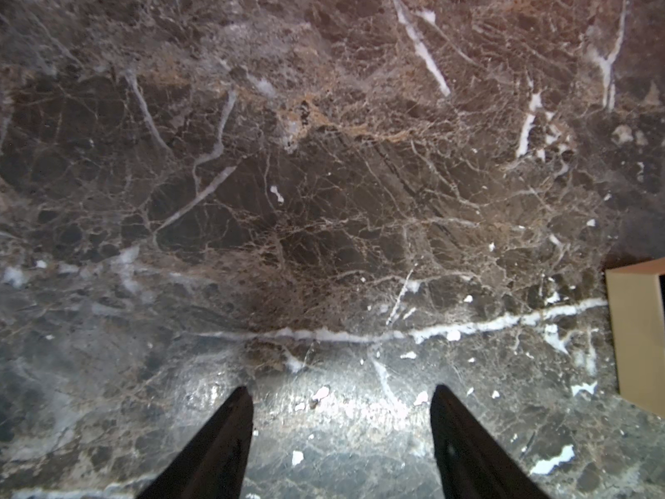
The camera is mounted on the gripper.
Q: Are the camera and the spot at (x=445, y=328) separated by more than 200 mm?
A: No
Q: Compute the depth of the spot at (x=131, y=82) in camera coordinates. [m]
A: 0.129 m
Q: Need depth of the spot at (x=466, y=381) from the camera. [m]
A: 0.156 m
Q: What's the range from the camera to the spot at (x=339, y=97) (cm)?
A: 14.4 cm
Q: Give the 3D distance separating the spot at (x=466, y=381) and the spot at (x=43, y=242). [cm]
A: 21.5 cm
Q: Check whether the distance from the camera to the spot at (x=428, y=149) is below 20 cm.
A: Yes
